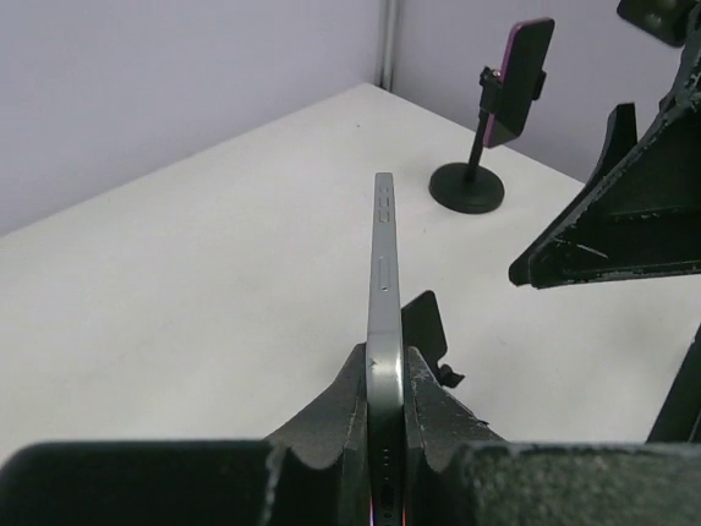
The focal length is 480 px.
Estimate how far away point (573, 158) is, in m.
0.814
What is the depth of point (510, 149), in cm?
81.6
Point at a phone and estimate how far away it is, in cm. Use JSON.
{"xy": [384, 360], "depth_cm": 10.5}
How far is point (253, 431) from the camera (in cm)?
43.1
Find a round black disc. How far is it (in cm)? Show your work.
Location: (480, 196)
Endpoints: (431, 180), (503, 197)
Size in the image = √((503 - 431)² + (197 - 180)²) = 74 px
Real size ≈ 10.7 cm
Depth = focal length × real size / size in the image = 480 × 10.7 / 74 = 69.4 cm
